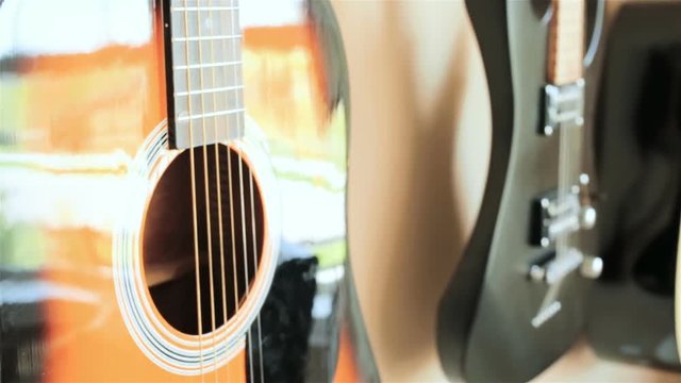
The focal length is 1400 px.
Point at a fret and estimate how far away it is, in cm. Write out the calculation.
Pixel: (205, 38)
Edges: (172, 40), (241, 36)
Size in pixels = √((241 - 172)² + (40 - 36)²) = 69 px
True size ≈ 3.6 cm
Distance = focal length × true size / size in pixels = 1400 × 3.6 / 69 = 73.0 cm
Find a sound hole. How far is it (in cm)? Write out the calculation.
Pixel: (213, 253)
Edges: (189, 332), (215, 147)
Size in pixels = √((215 - 189)² + (332 - 147)²) = 187 px
True size ≈ 10.1 cm
Distance = focal length × true size / size in pixels = 1400 × 10.1 / 187 = 75.6 cm
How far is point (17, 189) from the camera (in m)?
0.656
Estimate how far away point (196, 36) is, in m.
0.731
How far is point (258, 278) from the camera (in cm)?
79.6
